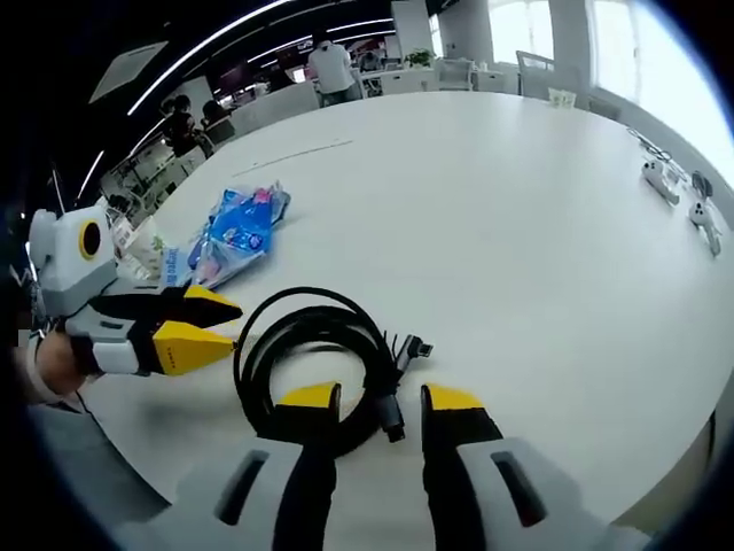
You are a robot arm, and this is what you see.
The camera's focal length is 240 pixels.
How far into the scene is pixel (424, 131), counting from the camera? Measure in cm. 39.1 centimetres
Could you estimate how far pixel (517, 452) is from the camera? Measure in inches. 2.0 inches
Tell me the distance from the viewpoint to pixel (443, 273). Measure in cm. 17.9 centimetres
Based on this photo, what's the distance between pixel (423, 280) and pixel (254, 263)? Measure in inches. 6.8 inches
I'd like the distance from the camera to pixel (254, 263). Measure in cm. 22.9 centimetres
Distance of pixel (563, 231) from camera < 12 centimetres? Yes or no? no
